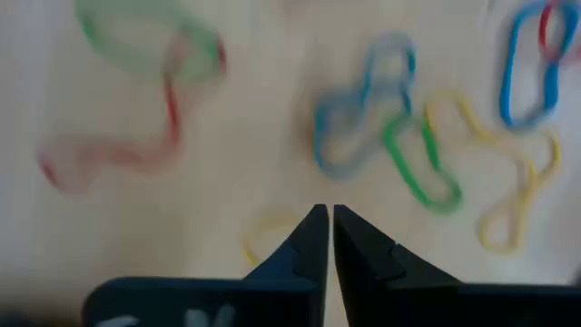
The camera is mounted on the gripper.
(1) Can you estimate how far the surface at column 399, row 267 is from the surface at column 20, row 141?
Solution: The distance is about 21.8 cm.
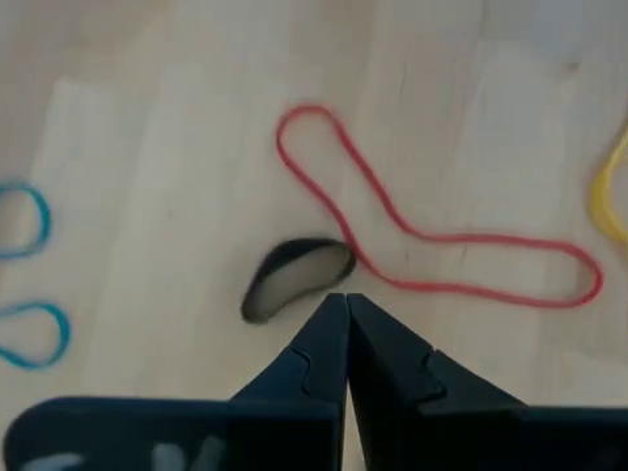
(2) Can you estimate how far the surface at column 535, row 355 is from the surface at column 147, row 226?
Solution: The distance is about 17.6 cm.
